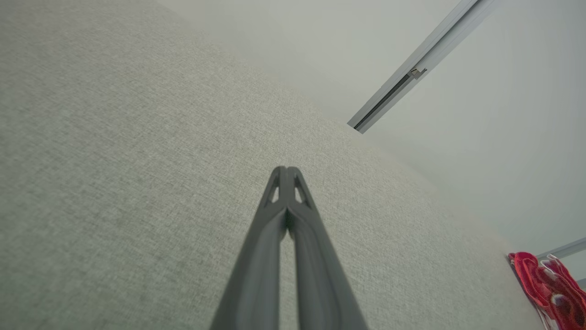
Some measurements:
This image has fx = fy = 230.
1. From this vantage point, how far off is the point at <358, 104>?
(A) 69.2 centimeters
(B) 35.0 centimeters
(C) 271.1 centimeters
(D) 137.0 centimeters
A
2. 40 centimeters: is the point at <263, 106> farther than that from the camera?
(A) No
(B) Yes
A
3. Checking: how far is the point at <411, 240> from my camera right now?
(A) 25.7 centimeters
(B) 18.1 centimeters
(C) 36.6 centimeters
A
4. The point at <405, 312> vs the point at <69, 94>, which is nearer the lens?
(A) the point at <405, 312>
(B) the point at <69, 94>
B
5. What is the distance between the camera and the point at <349, 226>?
(A) 151.1 centimeters
(B) 21.7 centimeters
(C) 41.5 centimeters
(D) 79.2 centimeters
B
6. What's the range from the camera to the point at <139, 215>?
(A) 7.7 centimeters
(B) 13.3 centimeters
B
7. How far apart are the point at <405, 312> and the point at <411, 240> in real space, point to point?
(A) 30.4 centimeters
(B) 8.8 centimeters
(C) 56.5 centimeters
(D) 16.3 centimeters
B
8. Say how far the point at <358, 104> is from the point at <263, 106>.
(A) 48.4 centimeters
(B) 145.5 centimeters
(C) 83.9 centimeters
A
